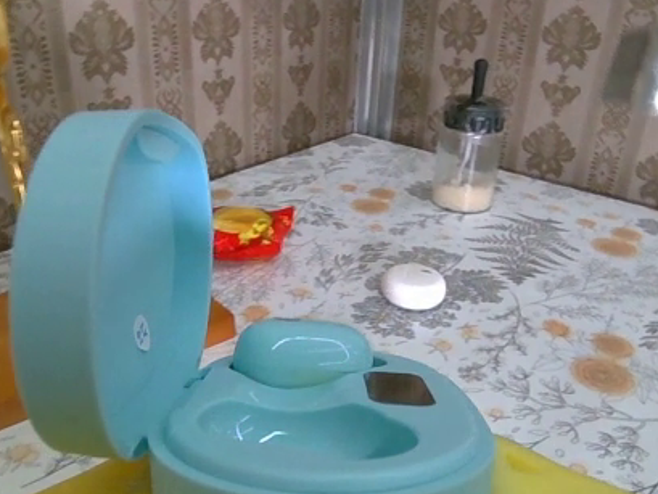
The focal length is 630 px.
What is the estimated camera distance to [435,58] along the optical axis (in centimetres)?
85.2

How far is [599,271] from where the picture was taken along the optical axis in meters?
0.549

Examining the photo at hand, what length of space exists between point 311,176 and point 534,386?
401 millimetres

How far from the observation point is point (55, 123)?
21.68 inches

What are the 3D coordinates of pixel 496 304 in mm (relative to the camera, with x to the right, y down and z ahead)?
(130, 45, 489)

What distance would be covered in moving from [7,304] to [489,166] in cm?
45.3

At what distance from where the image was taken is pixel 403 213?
64.6cm

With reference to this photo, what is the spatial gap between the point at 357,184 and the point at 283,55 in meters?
0.190

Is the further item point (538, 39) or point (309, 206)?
point (538, 39)

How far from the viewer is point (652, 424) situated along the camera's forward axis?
1.225 feet

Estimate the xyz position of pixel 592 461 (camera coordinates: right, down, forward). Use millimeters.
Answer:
(144, 117, 343)

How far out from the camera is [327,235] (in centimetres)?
58.8

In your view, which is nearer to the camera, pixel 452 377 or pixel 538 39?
pixel 452 377

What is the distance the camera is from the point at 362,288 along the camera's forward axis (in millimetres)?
502

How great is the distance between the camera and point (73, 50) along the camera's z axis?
544 mm

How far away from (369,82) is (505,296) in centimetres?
48.5

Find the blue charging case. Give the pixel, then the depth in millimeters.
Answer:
(311, 477), 55 millimeters

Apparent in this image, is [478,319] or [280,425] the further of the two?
[478,319]
